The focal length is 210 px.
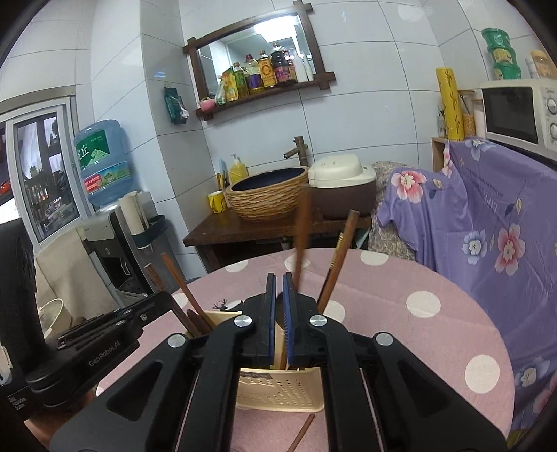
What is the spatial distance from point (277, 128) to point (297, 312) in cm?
111.0

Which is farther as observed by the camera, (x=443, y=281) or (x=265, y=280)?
(x=265, y=280)

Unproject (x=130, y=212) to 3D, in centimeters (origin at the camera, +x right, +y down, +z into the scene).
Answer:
(-59.5, -4.8, 70.9)

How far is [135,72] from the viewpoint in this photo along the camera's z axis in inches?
25.21

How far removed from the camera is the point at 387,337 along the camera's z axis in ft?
0.210

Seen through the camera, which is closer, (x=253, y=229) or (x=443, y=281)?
(x=443, y=281)

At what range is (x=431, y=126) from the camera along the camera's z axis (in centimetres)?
85.2

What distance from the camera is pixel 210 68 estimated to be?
96.3 centimetres

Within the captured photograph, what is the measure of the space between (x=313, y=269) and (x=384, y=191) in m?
0.435

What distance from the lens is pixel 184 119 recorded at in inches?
34.70

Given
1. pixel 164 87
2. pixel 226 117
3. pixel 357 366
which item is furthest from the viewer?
pixel 226 117

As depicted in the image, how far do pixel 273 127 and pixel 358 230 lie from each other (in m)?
0.699

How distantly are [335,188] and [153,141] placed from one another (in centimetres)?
79.6

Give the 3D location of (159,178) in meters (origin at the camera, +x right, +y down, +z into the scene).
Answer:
(-0.543, -0.213, 0.860)

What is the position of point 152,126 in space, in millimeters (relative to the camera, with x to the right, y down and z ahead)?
(-555, -433, 755)

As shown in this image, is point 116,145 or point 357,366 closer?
point 357,366

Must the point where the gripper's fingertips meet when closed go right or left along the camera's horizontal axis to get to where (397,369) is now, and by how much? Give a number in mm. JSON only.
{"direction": "right", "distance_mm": 37}

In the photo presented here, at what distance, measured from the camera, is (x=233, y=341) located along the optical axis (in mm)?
66

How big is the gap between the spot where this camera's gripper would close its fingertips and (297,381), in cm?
10.1

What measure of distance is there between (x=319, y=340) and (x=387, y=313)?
327 millimetres

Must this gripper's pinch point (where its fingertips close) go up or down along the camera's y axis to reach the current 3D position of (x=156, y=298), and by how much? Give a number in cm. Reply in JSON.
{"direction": "down", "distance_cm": 2.4}

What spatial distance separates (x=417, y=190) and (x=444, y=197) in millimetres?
129

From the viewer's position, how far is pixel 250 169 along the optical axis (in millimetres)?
1178

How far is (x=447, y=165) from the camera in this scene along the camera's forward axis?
70.4 centimetres

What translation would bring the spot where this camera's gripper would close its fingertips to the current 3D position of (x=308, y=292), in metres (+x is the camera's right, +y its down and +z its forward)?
(0.062, 0.106, 0.301)

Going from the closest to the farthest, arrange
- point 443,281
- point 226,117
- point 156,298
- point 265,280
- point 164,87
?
point 156,298
point 443,281
point 265,280
point 164,87
point 226,117

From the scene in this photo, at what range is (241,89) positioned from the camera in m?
0.918
